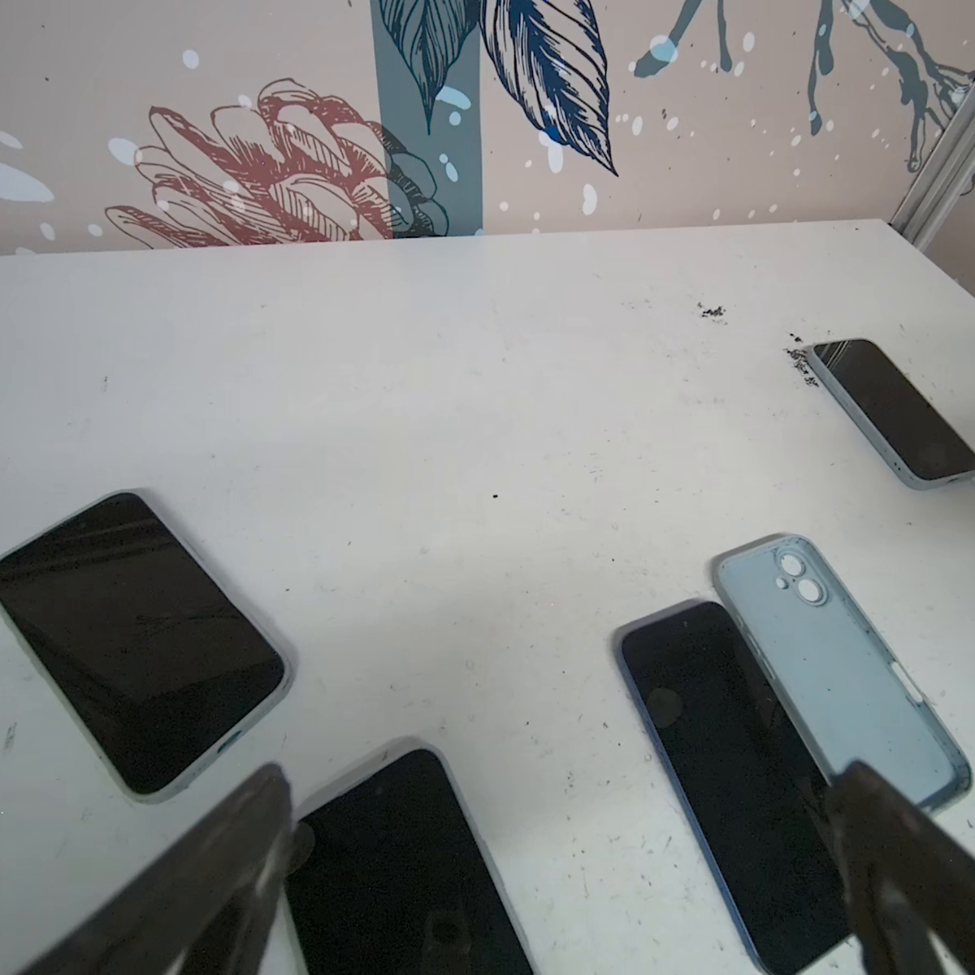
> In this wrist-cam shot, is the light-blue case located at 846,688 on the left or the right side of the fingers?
right
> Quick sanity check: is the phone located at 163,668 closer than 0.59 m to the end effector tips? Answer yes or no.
yes
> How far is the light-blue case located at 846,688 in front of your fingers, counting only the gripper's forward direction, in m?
0.162
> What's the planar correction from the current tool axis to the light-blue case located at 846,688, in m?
right 0.162, down 0.151
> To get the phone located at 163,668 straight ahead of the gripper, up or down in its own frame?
down
